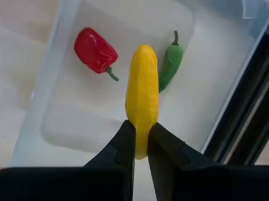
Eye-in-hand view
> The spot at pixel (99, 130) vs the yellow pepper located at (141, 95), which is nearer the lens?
the yellow pepper located at (141, 95)
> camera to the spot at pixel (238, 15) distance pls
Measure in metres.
0.198 metres
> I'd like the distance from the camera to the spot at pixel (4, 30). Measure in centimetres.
13.3 centimetres
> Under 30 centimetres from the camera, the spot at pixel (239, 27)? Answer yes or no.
yes
